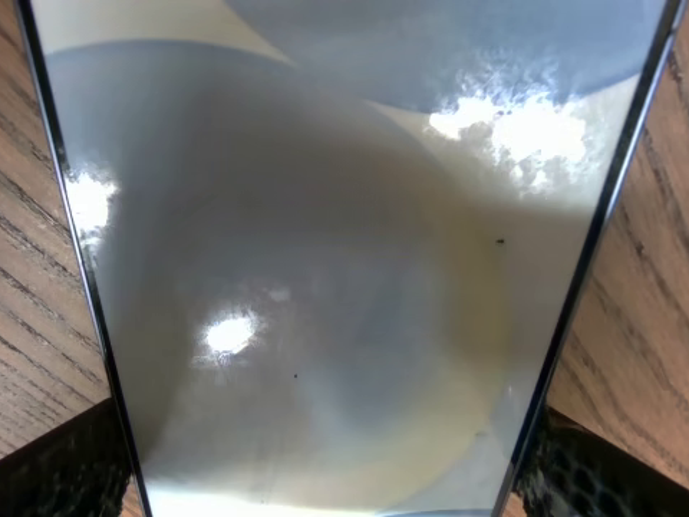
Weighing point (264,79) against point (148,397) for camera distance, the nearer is point (264,79).
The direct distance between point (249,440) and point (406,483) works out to thirty-five millimetres.
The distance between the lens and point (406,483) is ninety-nine millimetres.
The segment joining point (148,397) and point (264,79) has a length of sixty-four millimetres.
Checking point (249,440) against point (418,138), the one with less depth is point (418,138).
